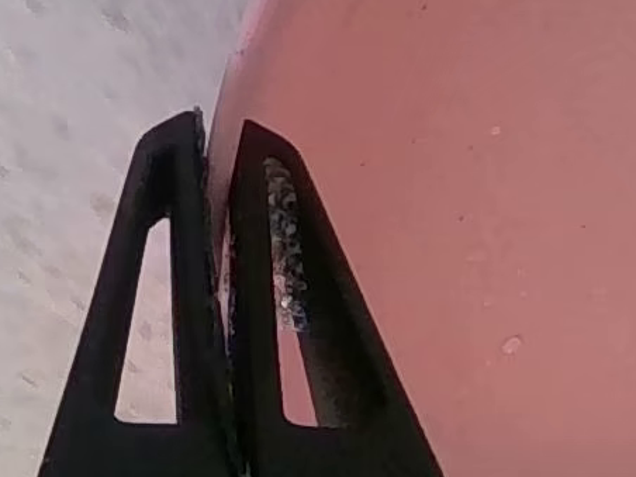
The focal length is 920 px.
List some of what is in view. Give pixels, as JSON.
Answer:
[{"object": "pink plate", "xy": [619, 163]}]

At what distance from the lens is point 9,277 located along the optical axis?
0.145 m

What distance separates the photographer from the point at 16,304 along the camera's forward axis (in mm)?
148

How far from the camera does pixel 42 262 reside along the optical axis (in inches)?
5.76

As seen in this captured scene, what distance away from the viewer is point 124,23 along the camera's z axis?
0.443ft

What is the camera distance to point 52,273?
148mm

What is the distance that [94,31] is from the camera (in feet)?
0.439
